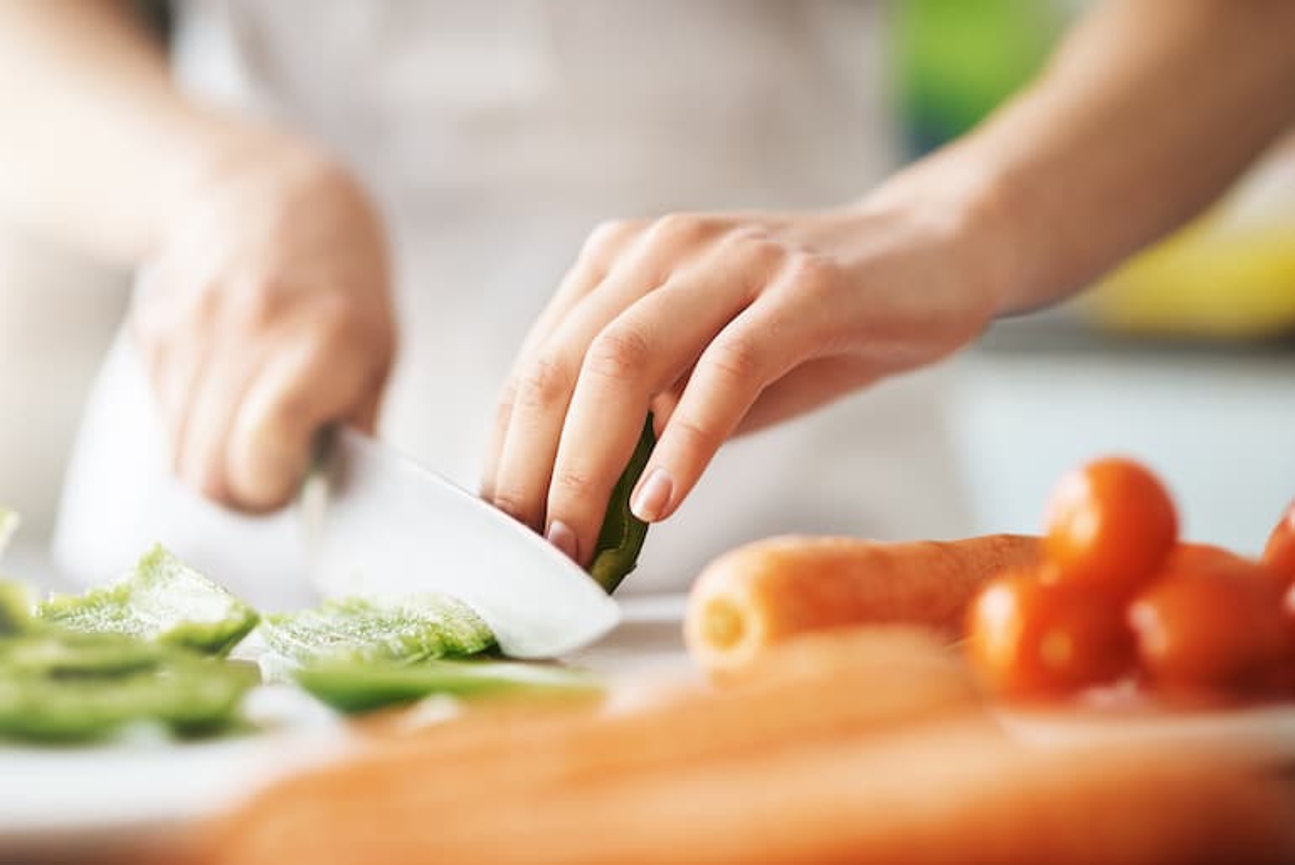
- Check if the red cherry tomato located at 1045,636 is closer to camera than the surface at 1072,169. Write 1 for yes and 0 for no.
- 1
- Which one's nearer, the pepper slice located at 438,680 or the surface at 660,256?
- The pepper slice located at 438,680.
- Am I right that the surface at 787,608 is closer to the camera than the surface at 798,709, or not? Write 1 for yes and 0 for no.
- 0
